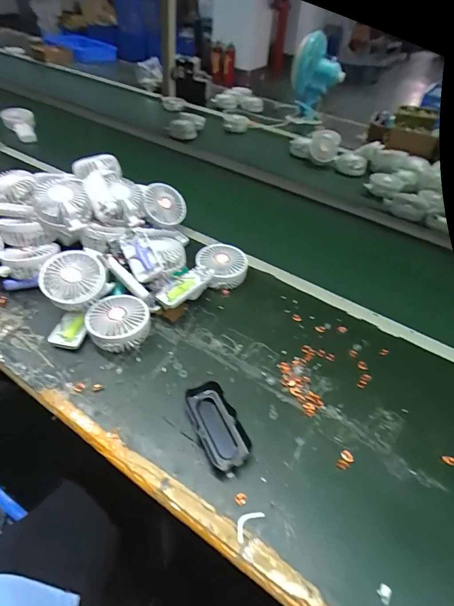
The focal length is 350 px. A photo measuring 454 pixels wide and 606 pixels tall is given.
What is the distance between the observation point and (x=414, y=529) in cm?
37.6

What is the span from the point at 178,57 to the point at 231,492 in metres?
1.361

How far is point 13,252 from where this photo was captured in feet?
1.880

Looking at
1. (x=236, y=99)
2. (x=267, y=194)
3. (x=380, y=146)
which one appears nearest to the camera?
(x=267, y=194)

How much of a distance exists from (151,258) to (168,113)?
1.040 m

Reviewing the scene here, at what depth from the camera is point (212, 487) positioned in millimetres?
399

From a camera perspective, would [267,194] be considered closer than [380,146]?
Yes

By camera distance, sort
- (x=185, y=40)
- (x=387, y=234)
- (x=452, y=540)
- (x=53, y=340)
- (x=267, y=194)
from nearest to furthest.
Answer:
(x=452, y=540), (x=53, y=340), (x=387, y=234), (x=267, y=194), (x=185, y=40)

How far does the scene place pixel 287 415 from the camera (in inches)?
18.02

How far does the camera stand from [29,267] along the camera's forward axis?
1.852ft

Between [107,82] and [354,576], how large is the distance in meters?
1.742

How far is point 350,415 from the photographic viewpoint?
0.461 m

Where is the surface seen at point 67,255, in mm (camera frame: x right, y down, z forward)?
(-239, -72, 526)

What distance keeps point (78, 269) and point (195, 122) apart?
805 millimetres

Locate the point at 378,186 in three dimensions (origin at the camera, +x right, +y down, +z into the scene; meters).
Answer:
(0.401, -0.306, 0.923)

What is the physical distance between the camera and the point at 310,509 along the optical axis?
15.17 inches

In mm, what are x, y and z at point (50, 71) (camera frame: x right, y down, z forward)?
(-786, -1031, 1560)

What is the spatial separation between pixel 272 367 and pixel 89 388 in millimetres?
255

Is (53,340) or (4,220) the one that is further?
(4,220)

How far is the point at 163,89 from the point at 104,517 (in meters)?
1.470

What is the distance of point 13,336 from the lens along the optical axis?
524mm

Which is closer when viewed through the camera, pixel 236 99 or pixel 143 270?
pixel 143 270

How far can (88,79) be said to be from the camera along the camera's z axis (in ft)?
4.970
